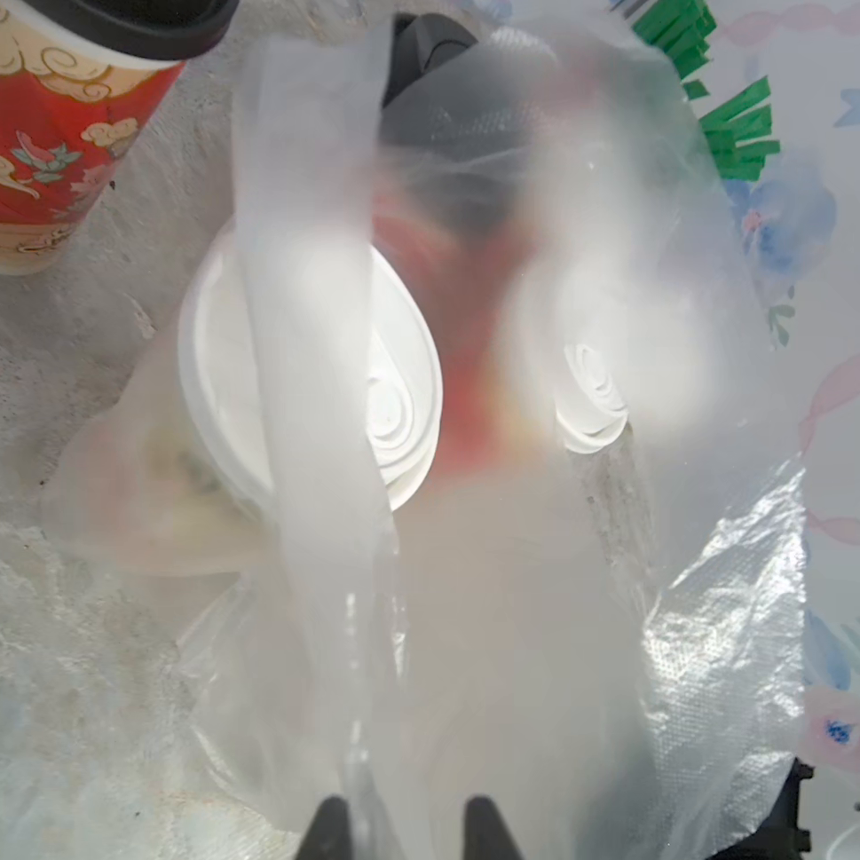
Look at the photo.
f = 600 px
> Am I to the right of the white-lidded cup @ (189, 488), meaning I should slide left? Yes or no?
yes
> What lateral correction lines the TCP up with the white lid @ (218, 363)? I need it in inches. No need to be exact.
2 in to the left
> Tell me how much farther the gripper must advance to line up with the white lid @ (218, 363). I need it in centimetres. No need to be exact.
9 cm
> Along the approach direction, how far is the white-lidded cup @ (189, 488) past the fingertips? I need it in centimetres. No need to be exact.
10 cm
